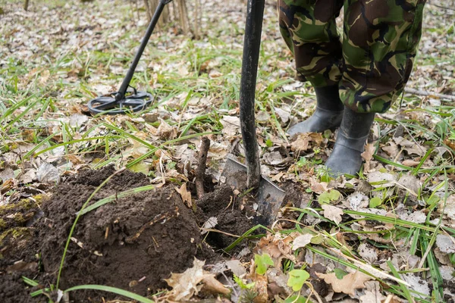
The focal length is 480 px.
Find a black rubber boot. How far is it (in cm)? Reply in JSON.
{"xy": [349, 143], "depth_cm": 135.1}
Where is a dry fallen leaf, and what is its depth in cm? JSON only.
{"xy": [193, 282], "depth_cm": 90.0}
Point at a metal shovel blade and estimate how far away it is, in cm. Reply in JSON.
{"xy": [264, 192], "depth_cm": 115.5}
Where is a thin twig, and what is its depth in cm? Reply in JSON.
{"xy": [202, 166], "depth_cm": 116.9}
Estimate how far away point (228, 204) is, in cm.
113.1
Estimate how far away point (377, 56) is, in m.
1.165
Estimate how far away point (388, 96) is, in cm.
122.5
